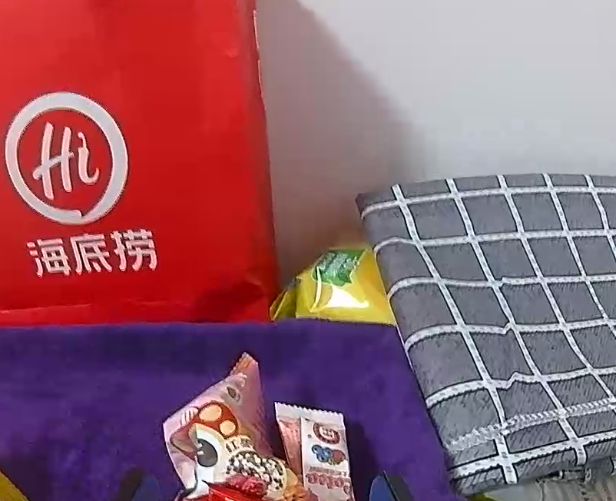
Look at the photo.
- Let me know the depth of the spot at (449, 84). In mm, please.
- approx. 349 millimetres
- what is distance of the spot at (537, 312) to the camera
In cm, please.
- approx. 28.3 centimetres
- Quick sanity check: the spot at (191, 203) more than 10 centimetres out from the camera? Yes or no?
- yes
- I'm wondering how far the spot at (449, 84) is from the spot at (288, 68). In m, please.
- approx. 0.124 metres
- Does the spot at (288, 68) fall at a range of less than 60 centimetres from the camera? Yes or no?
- yes
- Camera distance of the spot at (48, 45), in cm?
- approx. 22.4 centimetres
